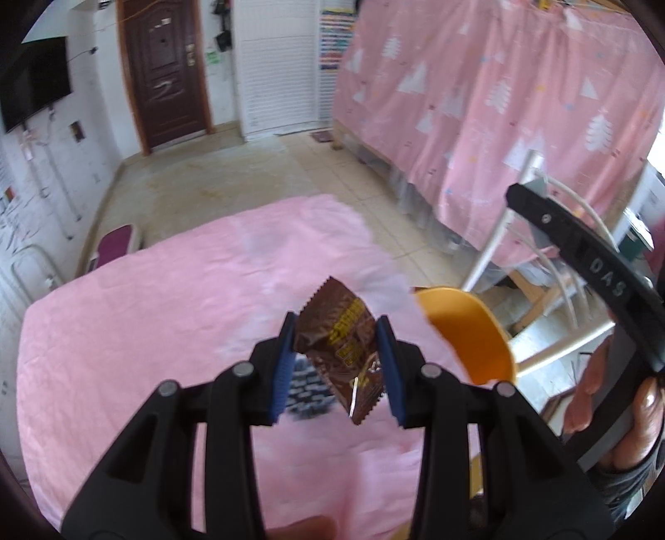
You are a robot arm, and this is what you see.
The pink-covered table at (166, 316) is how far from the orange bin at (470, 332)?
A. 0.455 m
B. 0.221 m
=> A
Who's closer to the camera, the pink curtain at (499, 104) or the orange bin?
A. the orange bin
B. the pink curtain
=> A
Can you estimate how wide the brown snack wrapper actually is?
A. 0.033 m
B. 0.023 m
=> A
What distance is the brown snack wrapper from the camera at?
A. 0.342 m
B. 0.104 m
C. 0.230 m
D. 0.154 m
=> B
